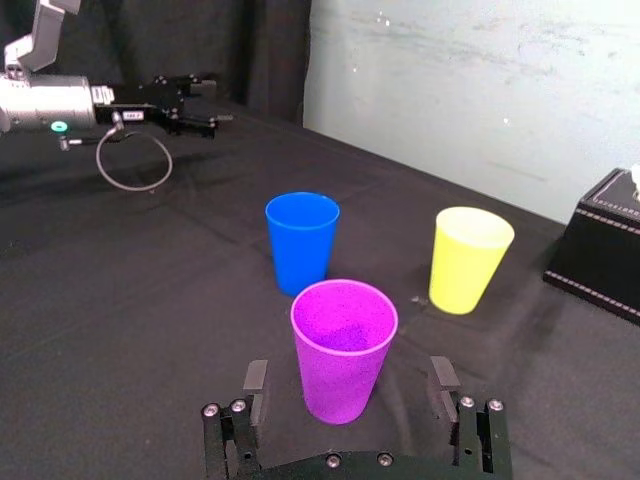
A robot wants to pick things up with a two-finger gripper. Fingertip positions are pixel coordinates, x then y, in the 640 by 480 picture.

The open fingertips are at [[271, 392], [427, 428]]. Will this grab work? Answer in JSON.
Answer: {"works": false, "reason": "slips"}

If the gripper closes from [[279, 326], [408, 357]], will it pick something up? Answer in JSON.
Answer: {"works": true}

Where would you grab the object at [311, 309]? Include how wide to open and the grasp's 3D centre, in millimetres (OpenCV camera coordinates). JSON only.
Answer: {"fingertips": [[274, 338], [407, 356]], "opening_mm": 86, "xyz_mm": [10, 64, 251]}

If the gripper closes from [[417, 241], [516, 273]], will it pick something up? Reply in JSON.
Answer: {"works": true}

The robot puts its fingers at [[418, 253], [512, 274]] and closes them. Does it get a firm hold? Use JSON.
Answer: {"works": true}

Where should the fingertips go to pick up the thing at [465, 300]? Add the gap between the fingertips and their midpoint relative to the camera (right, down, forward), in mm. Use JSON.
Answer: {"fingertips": [[418, 241], [515, 269]], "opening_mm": 84, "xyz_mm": [125, 7, 346]}

